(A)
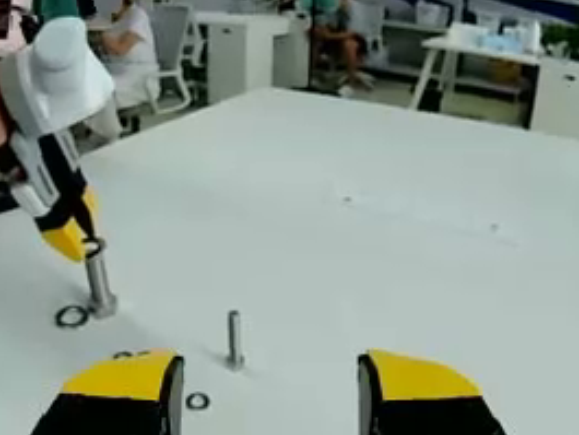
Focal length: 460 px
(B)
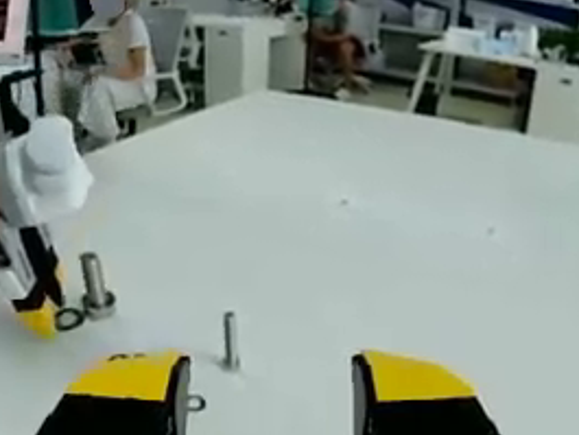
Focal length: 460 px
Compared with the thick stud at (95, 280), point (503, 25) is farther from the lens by 409.2cm.
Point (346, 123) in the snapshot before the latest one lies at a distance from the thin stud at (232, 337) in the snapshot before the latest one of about 75.6cm.
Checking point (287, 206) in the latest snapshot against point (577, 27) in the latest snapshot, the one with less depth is point (287, 206) in the latest snapshot.
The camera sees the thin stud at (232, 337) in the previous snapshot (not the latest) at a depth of 37.2cm.
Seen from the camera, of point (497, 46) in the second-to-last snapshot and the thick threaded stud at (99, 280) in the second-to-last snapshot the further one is point (497, 46) in the second-to-last snapshot.
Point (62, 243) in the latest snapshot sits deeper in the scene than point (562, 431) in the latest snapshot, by 22.7cm.
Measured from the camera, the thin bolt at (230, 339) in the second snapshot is 37.2cm away.
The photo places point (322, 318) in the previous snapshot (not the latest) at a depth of 45.2cm.
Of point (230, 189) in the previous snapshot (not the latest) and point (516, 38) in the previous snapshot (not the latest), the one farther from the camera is point (516, 38) in the previous snapshot (not the latest).
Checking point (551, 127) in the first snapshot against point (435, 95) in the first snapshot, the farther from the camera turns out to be point (435, 95) in the first snapshot.
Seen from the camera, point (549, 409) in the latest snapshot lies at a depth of 33.5cm.
